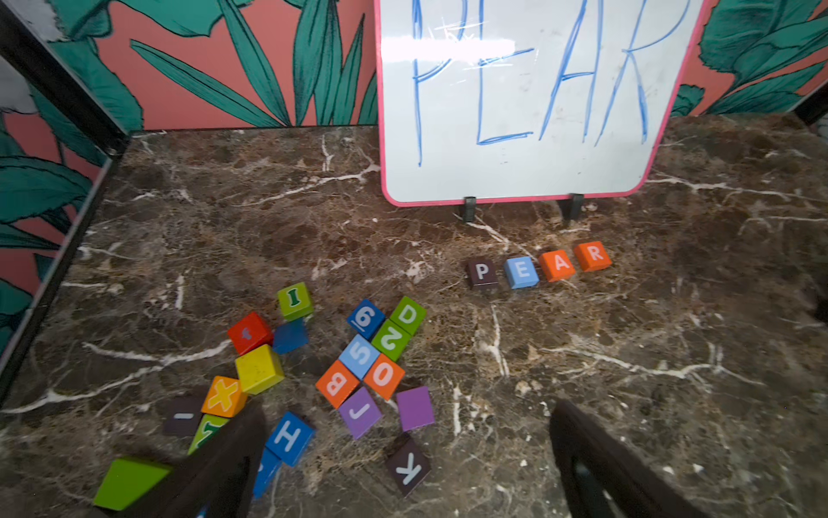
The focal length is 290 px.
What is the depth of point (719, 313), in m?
0.339
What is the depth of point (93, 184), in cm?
44.6
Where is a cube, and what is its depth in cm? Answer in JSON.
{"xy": [291, 436], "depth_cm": 25.3}
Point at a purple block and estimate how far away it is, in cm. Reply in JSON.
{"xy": [360, 412], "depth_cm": 26.3}
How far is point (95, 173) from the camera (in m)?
0.452
